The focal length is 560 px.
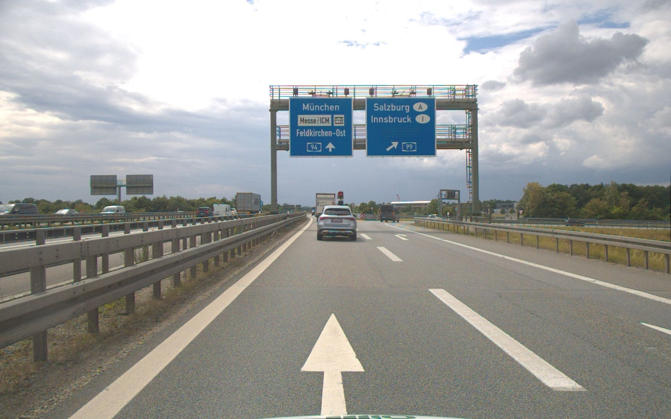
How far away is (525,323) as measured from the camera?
25.0ft

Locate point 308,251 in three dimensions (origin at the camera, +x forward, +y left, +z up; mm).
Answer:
(19828, 1133, -1525)

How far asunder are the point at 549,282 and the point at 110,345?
29.2ft

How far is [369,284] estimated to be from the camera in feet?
37.4

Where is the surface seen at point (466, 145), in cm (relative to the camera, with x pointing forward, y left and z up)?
(4301, -958, 439)

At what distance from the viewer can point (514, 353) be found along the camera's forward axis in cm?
593

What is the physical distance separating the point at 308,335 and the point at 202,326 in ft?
4.62

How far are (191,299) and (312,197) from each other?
54.1 meters

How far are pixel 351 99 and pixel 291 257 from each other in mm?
26320

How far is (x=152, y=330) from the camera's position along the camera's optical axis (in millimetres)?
7035

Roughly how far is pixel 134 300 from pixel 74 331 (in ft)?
4.08

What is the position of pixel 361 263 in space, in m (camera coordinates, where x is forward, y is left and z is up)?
(15.78, -0.57, -1.53)

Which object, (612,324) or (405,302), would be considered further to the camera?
(405,302)

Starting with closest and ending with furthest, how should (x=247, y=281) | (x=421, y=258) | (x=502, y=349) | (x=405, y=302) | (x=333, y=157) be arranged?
(x=502, y=349) → (x=405, y=302) → (x=247, y=281) → (x=421, y=258) → (x=333, y=157)

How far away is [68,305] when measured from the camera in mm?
5527

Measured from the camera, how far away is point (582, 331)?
698 centimetres

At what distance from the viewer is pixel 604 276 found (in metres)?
13.0

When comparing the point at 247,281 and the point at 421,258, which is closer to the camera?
the point at 247,281

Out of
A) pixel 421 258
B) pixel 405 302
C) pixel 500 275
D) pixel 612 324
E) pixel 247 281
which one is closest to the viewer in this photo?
pixel 612 324

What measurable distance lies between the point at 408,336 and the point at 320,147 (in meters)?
36.0

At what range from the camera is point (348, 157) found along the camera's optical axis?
42200 millimetres

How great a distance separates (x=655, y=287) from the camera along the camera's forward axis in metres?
11.2

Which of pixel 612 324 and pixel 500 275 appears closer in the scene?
pixel 612 324
